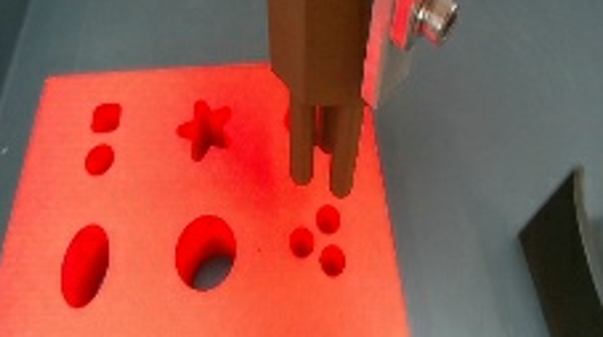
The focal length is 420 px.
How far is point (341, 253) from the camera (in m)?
0.251
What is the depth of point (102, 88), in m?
0.293
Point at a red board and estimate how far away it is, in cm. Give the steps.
Pixel: (104, 325)
Edge pixels: (1, 260), (394, 260)
Size in pixels = 394 − 1 = 393 px
True size ≈ 22.8 cm
Distance from the camera = focal length × true size / size in pixels = 420 × 22.8 / 393 = 24.4 cm
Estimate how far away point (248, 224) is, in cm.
25.4
